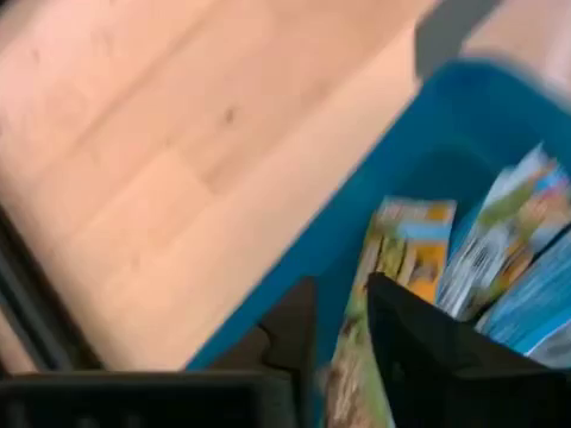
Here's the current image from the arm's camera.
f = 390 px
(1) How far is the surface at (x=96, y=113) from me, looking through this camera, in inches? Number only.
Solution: 9.5
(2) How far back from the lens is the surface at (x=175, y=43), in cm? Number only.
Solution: 23.2
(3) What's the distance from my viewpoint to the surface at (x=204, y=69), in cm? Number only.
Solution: 22.6
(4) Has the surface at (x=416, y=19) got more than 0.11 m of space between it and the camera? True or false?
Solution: true
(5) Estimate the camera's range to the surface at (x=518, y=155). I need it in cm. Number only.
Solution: 13.5
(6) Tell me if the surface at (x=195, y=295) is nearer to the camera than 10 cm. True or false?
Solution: false
